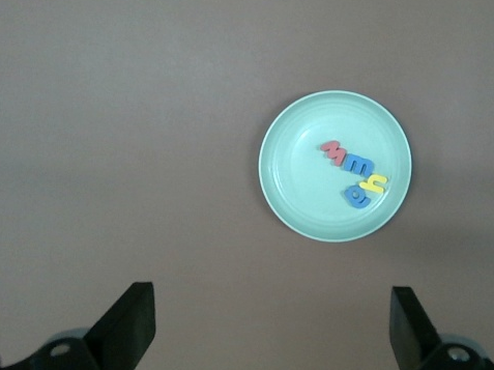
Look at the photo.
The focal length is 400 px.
Query: how far from the green plate at pixel (295, 161) are the gripper tips right now
(Unit: metres)
Result: 0.388
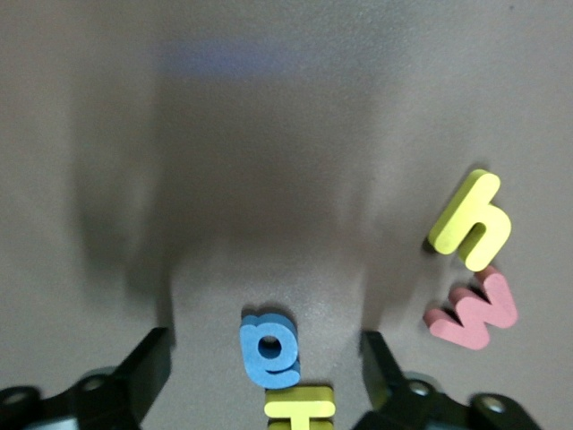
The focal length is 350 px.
Query: how far from the blue rounded letter at pixel (269, 350) are the gripper tips right now
(Unit: metres)
Result: 0.017
